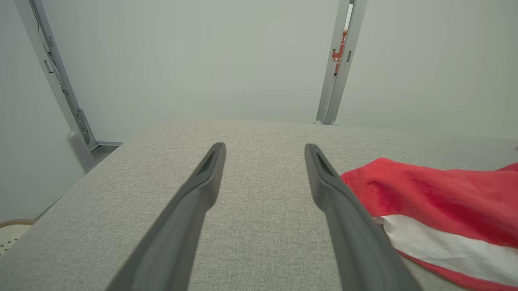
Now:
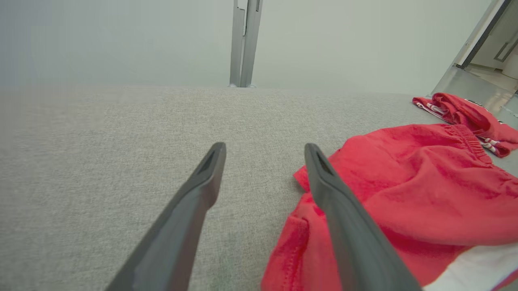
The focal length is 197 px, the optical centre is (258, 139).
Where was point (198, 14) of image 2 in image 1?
[298, 66]
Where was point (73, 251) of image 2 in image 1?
[258, 220]
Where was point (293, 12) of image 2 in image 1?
[381, 60]
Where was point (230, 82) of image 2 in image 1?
[317, 119]
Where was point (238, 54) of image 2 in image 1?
[326, 96]
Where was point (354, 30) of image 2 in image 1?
[446, 73]
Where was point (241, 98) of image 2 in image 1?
[341, 134]
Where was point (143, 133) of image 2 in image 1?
[279, 155]
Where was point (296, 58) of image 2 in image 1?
[382, 99]
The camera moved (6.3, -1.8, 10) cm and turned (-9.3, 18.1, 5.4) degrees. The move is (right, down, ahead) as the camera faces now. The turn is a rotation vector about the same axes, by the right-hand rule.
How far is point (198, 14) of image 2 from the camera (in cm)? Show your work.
In image 1: (298, 66)
Lens distortion: small
Corrected for the turn = (298, 66) rotated by (9.3, -18.1, -5.4) degrees = (227, 27)
Disparity in x = 227 - 198 = 29 px
Pixels from centre = 227 - 258 = -31 px
Depth = (focal length × move right - pixels from centre × move ahead) / disparity = (197 × 6.3 - (-31) × 10) / 29 = (1241.1 - (-310)) / 29 = 1551.1 / 29 = 53.5 cm
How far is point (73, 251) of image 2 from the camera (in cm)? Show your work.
In image 1: (258, 220)
Lens distortion: too large to triangulate
Estimated depth ≈ 12.9 cm
